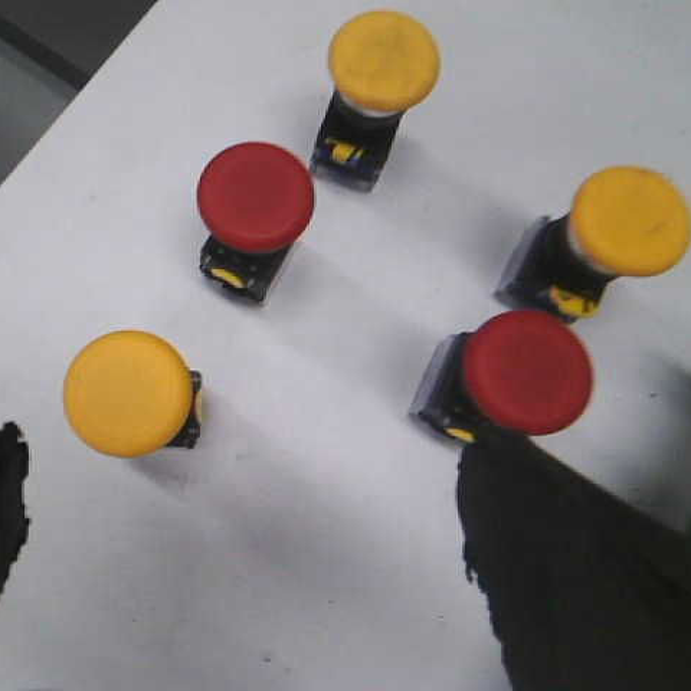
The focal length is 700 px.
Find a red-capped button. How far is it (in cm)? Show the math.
Pixel: (255, 193)
Edge pixels: (197, 197), (313, 197)
Span in the image = 313 - 197 = 116 px
Actual span ~ 3.7 cm
Distance from the camera = focal length * actual span / span in the image = 700 * 3.7 / 116 = 22.3 cm
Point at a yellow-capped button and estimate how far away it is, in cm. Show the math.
Pixel: (127, 395)
Edge pixels: (64, 394), (192, 394)
Span in the image = 192 - 64 = 128 px
Actual span ~ 3.8 cm
Distance from the camera = focal length * actual span / span in the image = 700 * 3.8 / 128 = 20.8 cm
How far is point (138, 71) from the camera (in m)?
0.317
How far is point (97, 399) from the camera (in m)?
0.208
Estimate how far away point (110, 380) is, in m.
0.210
